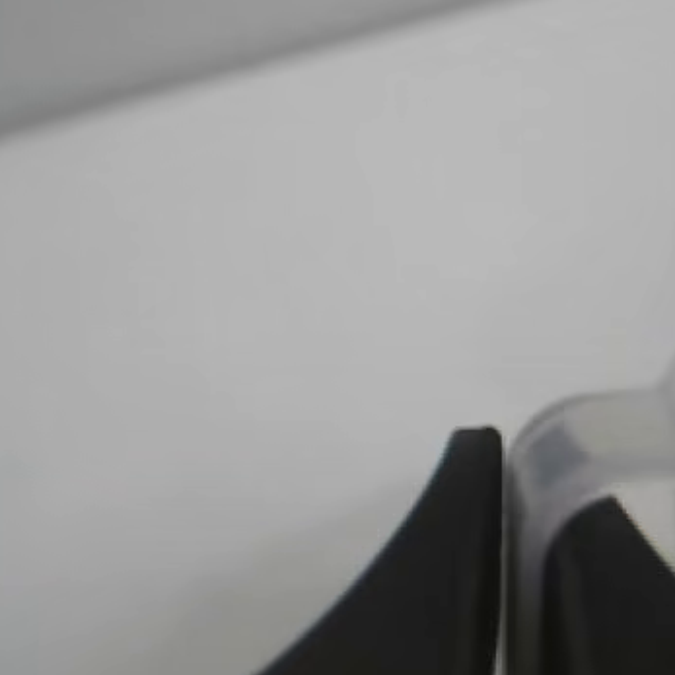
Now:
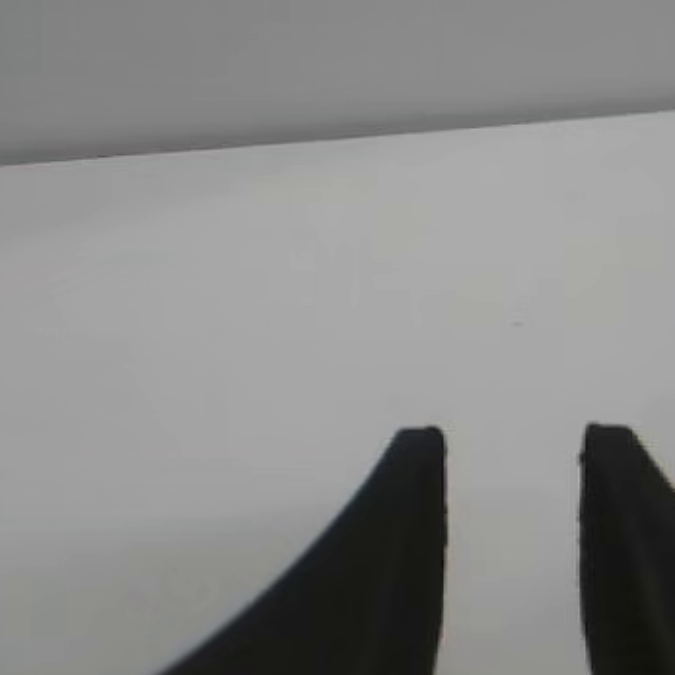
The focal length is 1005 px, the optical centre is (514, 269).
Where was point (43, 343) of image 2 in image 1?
out of view
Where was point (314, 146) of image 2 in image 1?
out of view
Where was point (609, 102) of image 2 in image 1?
[267, 49]
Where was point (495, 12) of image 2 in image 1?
out of view
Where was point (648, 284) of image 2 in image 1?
[315, 252]
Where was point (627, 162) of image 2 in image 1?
[286, 113]
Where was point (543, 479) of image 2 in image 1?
[184, 532]
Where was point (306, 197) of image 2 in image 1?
out of view
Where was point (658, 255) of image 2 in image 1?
[326, 214]
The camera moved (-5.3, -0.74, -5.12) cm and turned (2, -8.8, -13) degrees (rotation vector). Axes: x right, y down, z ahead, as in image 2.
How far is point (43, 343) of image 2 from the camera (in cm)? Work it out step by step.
Same point in image 1: out of view, so can't triangulate
Estimated depth ≈ 30.3 cm
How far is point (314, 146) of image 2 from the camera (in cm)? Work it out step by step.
Same point in image 1: out of view, so can't triangulate
Estimated depth ≈ 38.3 cm
